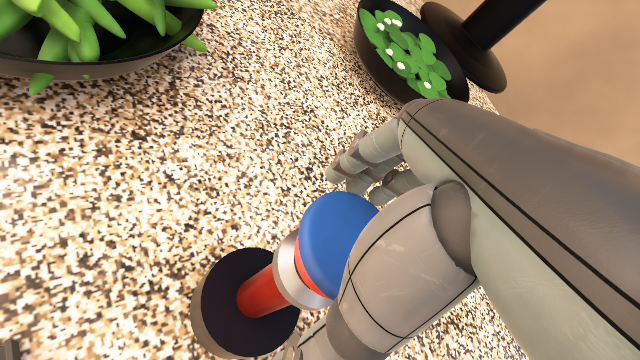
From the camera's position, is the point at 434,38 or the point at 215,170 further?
the point at 434,38

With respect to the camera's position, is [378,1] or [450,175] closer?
[450,175]

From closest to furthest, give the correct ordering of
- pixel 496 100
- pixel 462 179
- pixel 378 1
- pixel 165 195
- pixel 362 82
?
1. pixel 462 179
2. pixel 165 195
3. pixel 362 82
4. pixel 378 1
5. pixel 496 100

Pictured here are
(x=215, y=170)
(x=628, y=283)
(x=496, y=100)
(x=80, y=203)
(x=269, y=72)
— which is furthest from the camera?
(x=496, y=100)

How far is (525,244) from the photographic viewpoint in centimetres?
6.2

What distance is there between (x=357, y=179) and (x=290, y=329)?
17.0 cm

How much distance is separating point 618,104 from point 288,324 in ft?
6.17

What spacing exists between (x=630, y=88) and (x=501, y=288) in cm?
196.1

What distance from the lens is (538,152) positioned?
73 mm

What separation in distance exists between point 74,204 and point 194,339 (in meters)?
0.18

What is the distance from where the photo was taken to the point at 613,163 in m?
0.07

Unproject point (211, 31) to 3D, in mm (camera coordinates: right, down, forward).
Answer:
(-180, -246, 517)

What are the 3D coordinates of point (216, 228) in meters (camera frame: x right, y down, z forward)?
(-0.121, 0.057, 0.364)

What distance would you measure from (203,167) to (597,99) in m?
1.88

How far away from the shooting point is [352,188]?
0.24 m

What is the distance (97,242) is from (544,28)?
208.6 cm

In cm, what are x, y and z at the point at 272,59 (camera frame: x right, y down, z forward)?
(-8.6, -21.8, 56.3)

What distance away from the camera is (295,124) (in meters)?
0.51

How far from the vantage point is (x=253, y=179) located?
42.2 cm

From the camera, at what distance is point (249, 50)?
0.54m

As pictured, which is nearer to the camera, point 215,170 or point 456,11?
point 215,170

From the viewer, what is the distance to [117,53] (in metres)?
0.40

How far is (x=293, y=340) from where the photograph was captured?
14.0 centimetres
